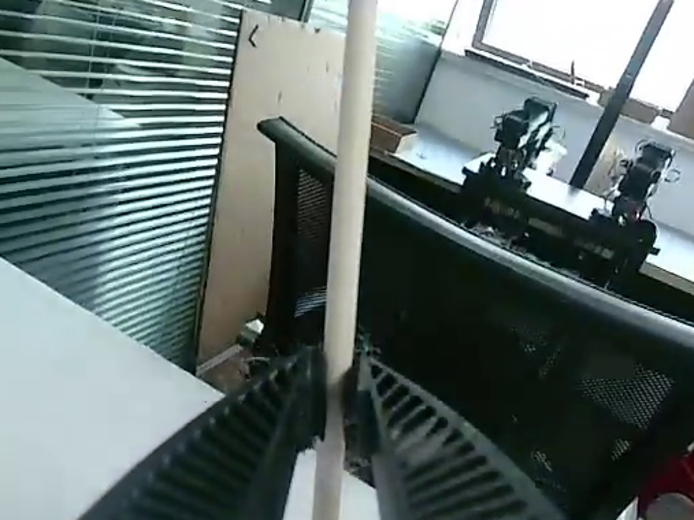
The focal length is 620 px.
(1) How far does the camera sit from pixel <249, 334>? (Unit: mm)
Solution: 821 millimetres.
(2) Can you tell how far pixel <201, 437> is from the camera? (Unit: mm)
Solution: 102 millimetres.
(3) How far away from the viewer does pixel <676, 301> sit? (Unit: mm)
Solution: 1399 millimetres.
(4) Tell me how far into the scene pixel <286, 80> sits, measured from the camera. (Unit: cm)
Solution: 120.9 centimetres.
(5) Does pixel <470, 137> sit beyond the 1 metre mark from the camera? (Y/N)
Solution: Y.
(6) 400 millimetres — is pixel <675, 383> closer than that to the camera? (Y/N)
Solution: N.
